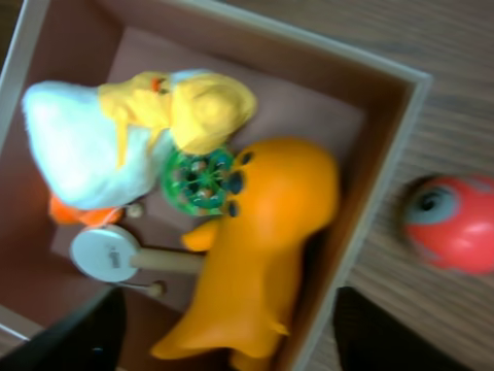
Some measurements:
Query: Would a leftward move of the gripper carry it away from the painted eye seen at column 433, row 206? (Y/N)
Result: Y
Query: Do the gripper's fingertips sit more than 0.076 m away from the red ball, measured in a straight line? (Y/N)
Result: Y
